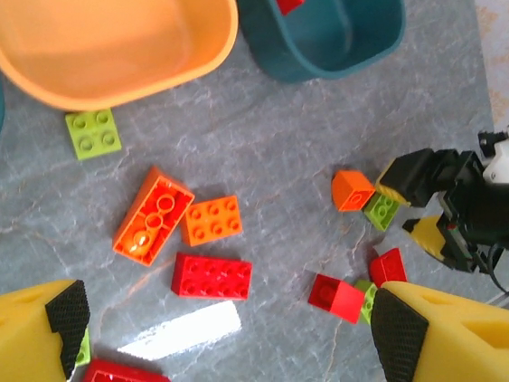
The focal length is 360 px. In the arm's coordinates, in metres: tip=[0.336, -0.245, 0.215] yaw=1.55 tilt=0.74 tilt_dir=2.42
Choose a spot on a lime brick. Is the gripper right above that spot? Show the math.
Lime brick: at (92, 133)
Where the gripper would land: (97, 234)
Gap right in the image: about -0.008 m
Gap up in the image: about 0.073 m
Image right, in the arm's axes = (cos(yaw), sin(yaw)) = (cos(1.55), sin(1.55)) = (0.021, 1.000)
Image up, in the arm's axes = (-sin(yaw), cos(yaw)) = (-1.000, 0.021)
Move = gap right * image right + gap up * image up = -0.008 * (0.021, 1.000) + 0.073 * (-1.000, 0.021) = (-0.073, -0.006) m
Target = tip + move = (0.336, -0.245) + (-0.073, -0.006) = (0.263, -0.251) m
Length of the move = sqrt((-0.073)^2 + (-0.006)^2) = 0.073 m
Lined up (within 0.02 m)? 0.073 >= 0.02, so no
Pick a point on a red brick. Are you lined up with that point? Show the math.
Red brick: at (212, 275)
Where the gripper would land: (97, 234)
Gap right in the image: about 0.087 m
Gap up in the image: about -0.036 m
Image right, in the arm's axes = (cos(yaw), sin(yaw)) = (cos(1.55), sin(1.55)) = (0.021, 1.000)
Image up, in the arm's axes = (-sin(yaw), cos(yaw)) = (-1.000, 0.021)
Move = gap right * image right + gap up * image up = 0.087 * (0.021, 1.000) + (-0.036) * (-1.000, 0.021) = (0.038, 0.086) m
Target = tip + move = (0.336, -0.245) + (0.038, 0.086) = (0.374, -0.159) m
Length of the move = sqrt(0.038^2 + 0.086^2) = 0.094 m
Lined up (within 0.02 m)? 0.094 >= 0.02, so no
